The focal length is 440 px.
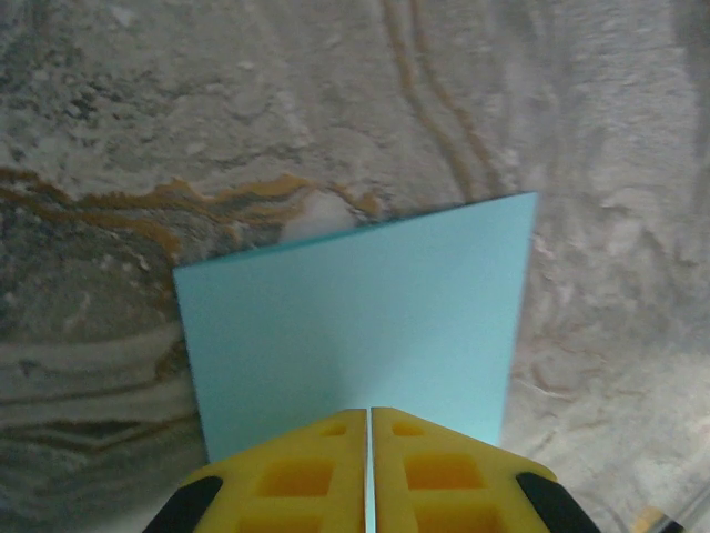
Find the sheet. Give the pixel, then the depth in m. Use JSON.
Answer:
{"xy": [355, 311], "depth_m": 0.100}

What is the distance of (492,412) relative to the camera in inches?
5.89

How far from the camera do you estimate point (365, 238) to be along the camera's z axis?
9.3 centimetres

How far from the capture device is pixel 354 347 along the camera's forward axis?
103mm

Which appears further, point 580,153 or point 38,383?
point 580,153

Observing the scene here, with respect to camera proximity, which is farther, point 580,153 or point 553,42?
point 580,153

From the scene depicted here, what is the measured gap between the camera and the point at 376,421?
8.2 centimetres

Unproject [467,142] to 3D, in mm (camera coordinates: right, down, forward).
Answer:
(25, -29, 102)

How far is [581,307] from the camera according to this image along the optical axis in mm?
163

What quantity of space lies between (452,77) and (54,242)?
3.14 inches

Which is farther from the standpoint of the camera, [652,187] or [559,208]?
[652,187]

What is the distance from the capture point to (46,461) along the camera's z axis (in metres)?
0.07

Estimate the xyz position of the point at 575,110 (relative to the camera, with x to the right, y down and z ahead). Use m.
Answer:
(0.061, -0.044, 0.122)

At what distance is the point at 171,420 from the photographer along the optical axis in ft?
0.27

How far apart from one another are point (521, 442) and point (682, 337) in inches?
5.91

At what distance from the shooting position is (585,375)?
0.612 ft

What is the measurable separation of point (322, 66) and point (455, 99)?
3.4 cm
